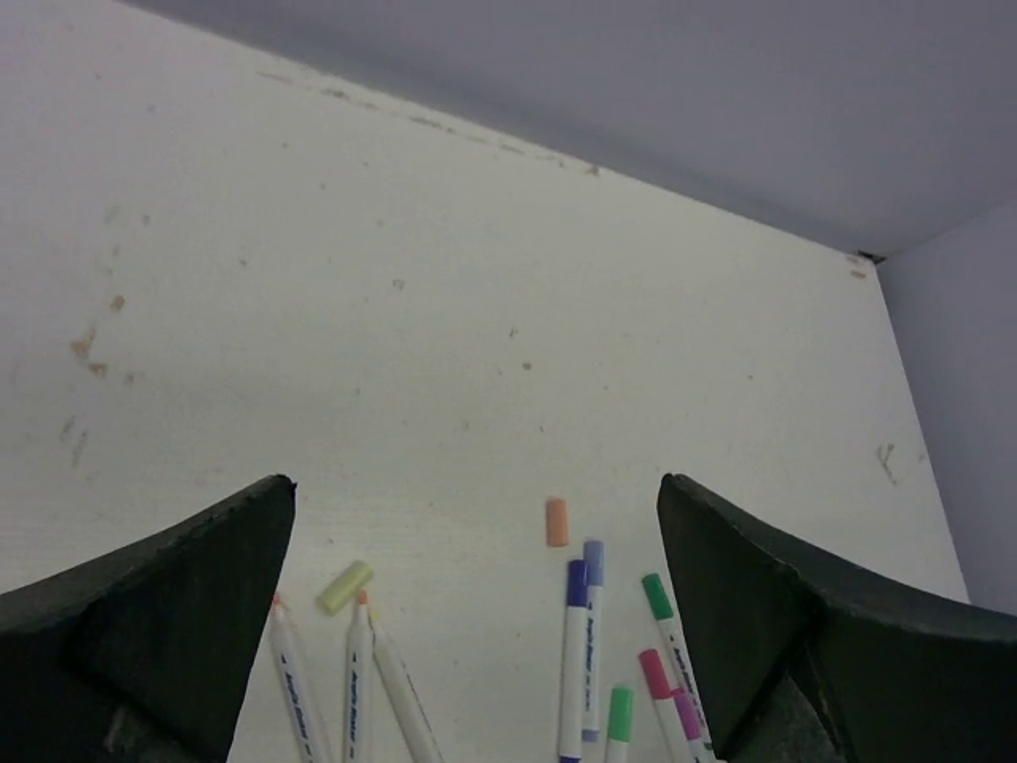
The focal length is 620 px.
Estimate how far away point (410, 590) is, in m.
0.358
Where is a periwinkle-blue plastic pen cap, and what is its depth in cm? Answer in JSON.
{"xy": [577, 568], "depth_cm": 41.2}
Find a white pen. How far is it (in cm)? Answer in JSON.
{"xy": [309, 727], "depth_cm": 30.3}
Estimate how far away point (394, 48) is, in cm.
45.0
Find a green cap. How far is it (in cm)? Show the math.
Location: (661, 608)
Endpoints: (648, 574), (666, 619)
Size in the image = sqrt((666 - 648)**2 + (619 - 574)**2) = 48 px
Actual size ~ 3.3 cm
Depth = focal length * actual size / size in the image = 620 * 3.3 / 48 = 42.6 cm
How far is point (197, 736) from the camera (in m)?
0.100
